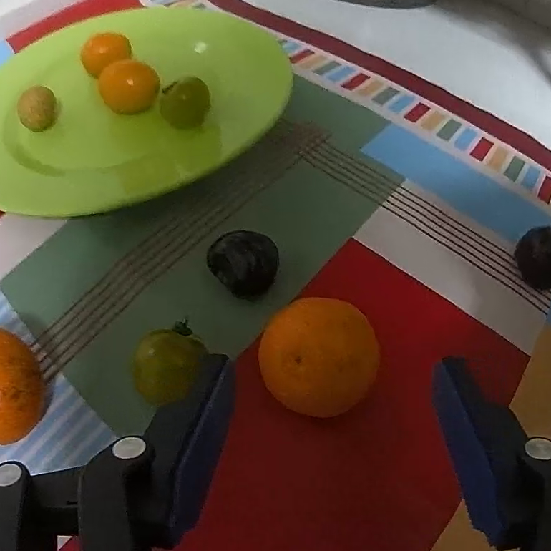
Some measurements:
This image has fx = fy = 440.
Between the green plate and the green tomato @ x=169, y=356, the one that comes first in depth is the green tomato.
The camera sees the large orange @ x=317, y=346 at a depth of 5.2 inches.
The large orange @ x=317, y=346 is roughly 1.5 inches across.
